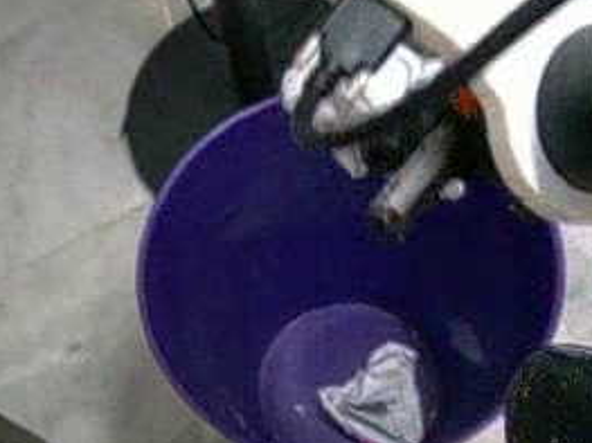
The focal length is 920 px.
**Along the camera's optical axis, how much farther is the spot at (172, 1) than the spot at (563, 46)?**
About 75.3 centimetres.

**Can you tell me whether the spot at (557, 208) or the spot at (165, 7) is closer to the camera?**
It's the spot at (557, 208).

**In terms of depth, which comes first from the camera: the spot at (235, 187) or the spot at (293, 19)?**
The nearer one is the spot at (235, 187).

